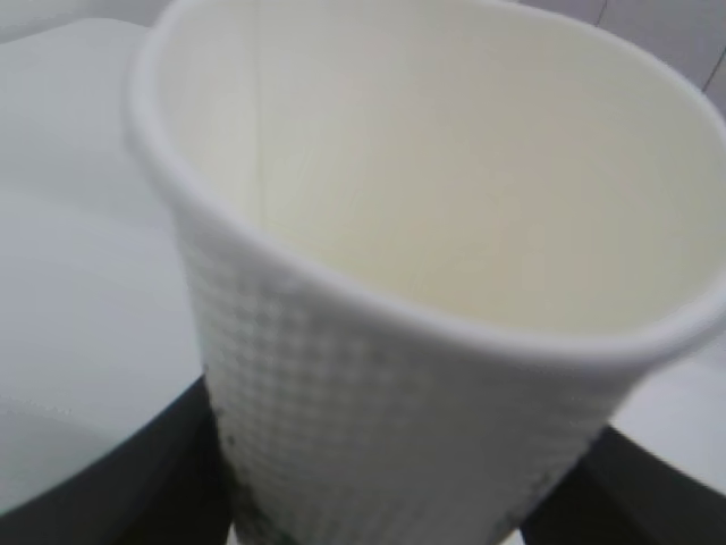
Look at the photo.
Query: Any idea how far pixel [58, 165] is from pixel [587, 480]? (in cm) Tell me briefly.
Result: About 32.3cm, straight-line.
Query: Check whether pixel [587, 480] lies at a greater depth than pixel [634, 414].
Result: No
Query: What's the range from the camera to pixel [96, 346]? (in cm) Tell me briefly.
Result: Roughly 21.6cm.
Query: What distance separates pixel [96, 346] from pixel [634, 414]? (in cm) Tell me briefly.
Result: 22.1cm or so.
